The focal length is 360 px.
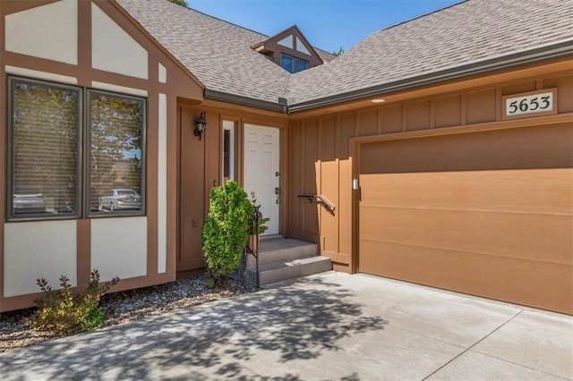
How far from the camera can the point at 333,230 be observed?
636 centimetres

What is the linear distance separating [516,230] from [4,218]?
5.84 metres

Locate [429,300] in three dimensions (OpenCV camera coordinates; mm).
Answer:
(1891, 1452, 4715)

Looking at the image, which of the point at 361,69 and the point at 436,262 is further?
the point at 361,69

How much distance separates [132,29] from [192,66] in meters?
1.56

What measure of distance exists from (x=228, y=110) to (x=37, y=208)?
3245 mm

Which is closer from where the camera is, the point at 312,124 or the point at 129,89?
the point at 129,89

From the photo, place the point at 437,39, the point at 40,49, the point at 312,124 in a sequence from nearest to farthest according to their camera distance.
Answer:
1. the point at 40,49
2. the point at 437,39
3. the point at 312,124

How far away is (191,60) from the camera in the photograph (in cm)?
629

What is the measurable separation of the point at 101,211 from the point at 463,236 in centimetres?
475

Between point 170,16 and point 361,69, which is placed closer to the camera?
point 361,69

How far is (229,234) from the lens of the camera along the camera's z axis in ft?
16.4

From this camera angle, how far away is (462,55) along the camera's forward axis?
4.71 m

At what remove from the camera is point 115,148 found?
14.7 ft

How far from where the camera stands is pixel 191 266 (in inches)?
224

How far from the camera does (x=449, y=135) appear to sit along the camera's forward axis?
16.6 feet

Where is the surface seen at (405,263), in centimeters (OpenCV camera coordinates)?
(184, 113, 553)

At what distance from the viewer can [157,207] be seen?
4.77 m

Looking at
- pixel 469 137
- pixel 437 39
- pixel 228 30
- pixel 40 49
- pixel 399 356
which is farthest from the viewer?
pixel 228 30

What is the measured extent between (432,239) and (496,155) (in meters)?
1.44

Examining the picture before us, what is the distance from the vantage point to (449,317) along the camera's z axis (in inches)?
161

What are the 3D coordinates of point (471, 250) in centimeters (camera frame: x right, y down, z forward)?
(252, 82, 485)

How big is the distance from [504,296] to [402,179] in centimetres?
209
